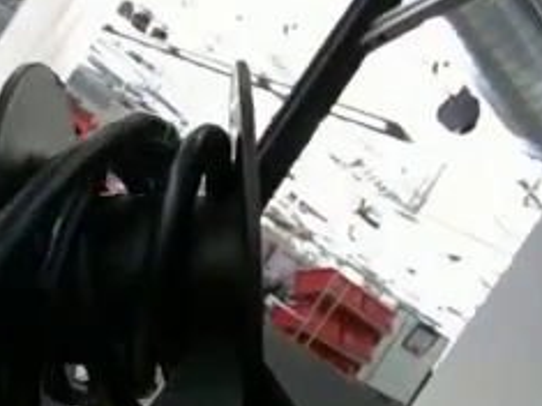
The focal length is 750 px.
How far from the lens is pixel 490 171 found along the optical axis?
4.68m

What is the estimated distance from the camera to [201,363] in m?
0.09

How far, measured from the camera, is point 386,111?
4.86m

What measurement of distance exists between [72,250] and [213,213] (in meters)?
0.02

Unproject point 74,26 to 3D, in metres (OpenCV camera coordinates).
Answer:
(-1.400, -1.255, 5.214)

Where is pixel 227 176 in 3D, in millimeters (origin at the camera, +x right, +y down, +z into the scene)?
(-8, -4, 122)

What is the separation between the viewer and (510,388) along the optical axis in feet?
11.81

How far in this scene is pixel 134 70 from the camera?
5327 millimetres

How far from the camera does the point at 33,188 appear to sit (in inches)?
4.51

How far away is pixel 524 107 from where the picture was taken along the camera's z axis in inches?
159.05

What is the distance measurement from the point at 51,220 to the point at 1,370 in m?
0.03

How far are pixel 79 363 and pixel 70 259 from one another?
0.02 meters

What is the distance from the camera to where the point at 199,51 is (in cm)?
538.3

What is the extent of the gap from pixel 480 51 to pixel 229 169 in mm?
3853

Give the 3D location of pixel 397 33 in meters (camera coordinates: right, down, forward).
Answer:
(0.115, -0.158, 0.729)

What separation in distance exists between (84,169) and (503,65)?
154.99 inches

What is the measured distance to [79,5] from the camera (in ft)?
17.09

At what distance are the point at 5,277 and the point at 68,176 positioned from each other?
19 millimetres
